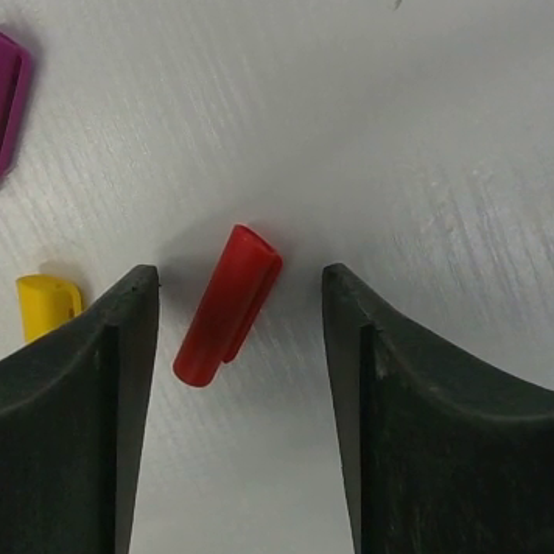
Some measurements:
Q1. Would the left-right distance between the red cap located at (227, 305) and the yellow cap located at (47, 299) start shrinking if the red cap located at (227, 305) rolled toward the left of the picture?
A1. Yes.

Q2. If a hand at the photo's centre reaches for the yellow cap located at (47, 299), does it go left or right?
A2. Left.

